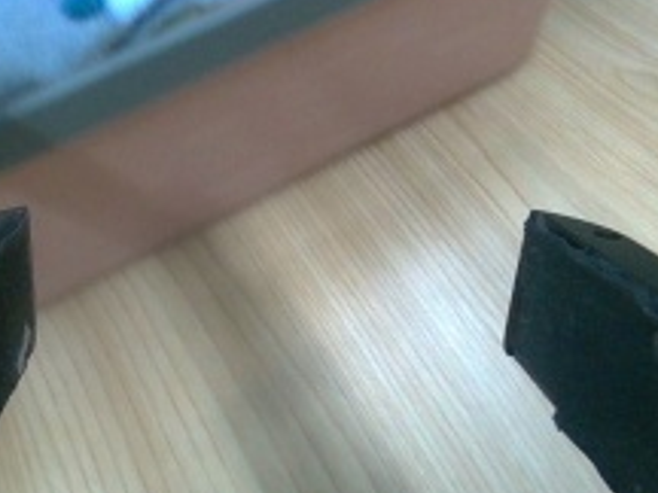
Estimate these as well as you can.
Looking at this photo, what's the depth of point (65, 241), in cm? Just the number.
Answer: 18.3
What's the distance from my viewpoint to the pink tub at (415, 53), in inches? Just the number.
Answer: 8.2
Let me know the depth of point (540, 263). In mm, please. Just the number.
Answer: 95
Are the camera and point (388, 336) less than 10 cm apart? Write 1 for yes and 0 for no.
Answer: 0
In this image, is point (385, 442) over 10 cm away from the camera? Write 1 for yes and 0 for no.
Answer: 1
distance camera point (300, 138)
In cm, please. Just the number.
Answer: 20.9
